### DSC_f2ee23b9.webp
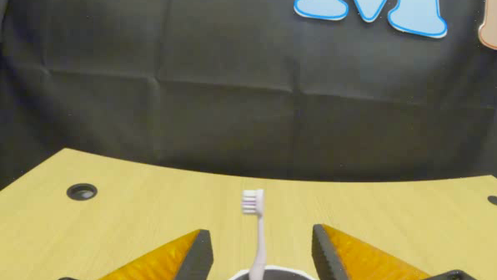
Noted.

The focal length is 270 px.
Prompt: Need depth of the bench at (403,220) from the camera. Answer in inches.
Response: 13.9 inches

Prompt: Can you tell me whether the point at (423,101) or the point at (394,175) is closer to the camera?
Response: the point at (423,101)

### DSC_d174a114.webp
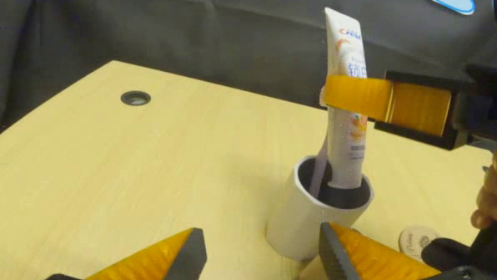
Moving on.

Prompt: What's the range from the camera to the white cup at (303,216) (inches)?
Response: 8.5 inches

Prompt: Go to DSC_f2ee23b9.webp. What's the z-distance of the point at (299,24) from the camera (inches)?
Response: 19.6 inches

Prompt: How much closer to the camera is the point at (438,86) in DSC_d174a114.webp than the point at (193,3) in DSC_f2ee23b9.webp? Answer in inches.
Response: 15.1 inches

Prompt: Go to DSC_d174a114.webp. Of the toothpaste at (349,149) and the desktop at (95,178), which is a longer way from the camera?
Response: the desktop

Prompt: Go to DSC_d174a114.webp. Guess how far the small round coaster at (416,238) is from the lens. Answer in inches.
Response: 10.7 inches

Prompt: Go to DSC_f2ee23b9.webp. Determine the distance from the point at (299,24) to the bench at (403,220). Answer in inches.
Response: 18.3 inches

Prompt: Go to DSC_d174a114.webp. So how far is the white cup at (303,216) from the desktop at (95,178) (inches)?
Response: 9.2 inches

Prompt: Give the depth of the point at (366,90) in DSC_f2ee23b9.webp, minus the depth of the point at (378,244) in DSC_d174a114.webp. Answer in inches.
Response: 16.8 inches

